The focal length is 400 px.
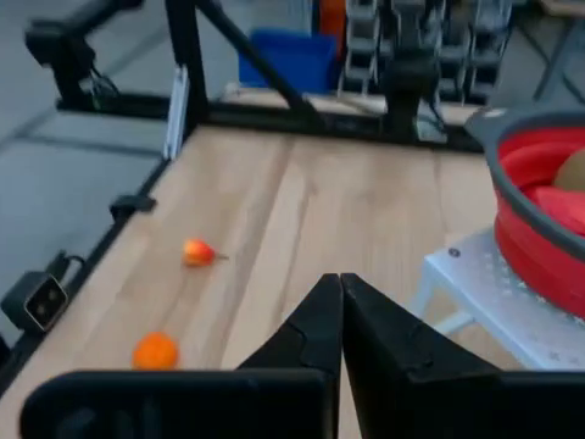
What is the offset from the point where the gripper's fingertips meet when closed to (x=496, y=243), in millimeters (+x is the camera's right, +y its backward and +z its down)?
(153, -205, 0)

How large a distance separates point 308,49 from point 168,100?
5.926ft

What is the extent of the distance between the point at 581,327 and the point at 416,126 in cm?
47.7

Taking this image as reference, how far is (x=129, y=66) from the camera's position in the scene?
9.826 ft

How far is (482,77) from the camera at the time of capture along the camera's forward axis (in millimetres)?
2075

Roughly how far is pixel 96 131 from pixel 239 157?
78.47 inches

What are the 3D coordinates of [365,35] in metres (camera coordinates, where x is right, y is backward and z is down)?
(0.402, -2.161, -1.014)

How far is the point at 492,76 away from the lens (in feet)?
6.68

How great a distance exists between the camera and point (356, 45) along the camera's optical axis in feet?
7.19

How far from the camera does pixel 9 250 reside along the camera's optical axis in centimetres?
158.1

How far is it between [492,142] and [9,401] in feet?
1.51

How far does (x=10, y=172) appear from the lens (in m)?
1.98

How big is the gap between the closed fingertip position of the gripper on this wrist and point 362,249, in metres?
0.40

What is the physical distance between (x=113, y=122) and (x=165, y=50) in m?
1.18

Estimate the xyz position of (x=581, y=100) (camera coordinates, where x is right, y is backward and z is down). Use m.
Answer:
(2.070, -2.746, -0.850)

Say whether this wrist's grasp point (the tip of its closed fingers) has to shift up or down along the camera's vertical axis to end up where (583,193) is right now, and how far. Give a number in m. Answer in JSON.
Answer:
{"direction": "up", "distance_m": 0.039}

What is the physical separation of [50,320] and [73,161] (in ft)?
6.31

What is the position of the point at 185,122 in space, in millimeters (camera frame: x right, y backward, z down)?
(-185, -687, -169)

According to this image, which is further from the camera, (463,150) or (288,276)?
(463,150)

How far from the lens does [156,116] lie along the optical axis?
0.73 meters

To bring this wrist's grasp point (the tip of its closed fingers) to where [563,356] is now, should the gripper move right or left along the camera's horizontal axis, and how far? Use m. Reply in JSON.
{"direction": "right", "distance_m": 0.157}

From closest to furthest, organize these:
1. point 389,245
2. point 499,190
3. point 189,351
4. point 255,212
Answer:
point 499,190, point 189,351, point 389,245, point 255,212

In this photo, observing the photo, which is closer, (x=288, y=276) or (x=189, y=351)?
(x=189, y=351)

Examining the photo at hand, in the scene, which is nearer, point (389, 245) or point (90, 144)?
point (389, 245)

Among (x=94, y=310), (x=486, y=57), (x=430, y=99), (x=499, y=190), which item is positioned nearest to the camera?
(x=499, y=190)

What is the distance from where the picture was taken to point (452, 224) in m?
0.54

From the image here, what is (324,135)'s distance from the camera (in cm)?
69.4
